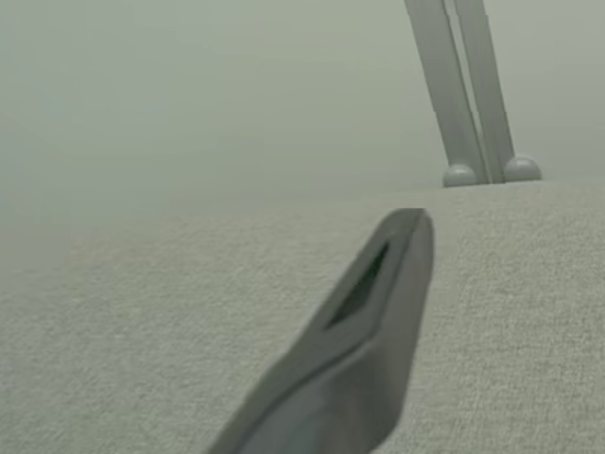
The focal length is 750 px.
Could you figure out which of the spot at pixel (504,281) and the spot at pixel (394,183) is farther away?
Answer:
spot at pixel (394,183)
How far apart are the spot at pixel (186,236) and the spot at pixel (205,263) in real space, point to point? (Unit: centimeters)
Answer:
5.8
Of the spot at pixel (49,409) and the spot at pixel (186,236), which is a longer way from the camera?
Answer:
spot at pixel (186,236)
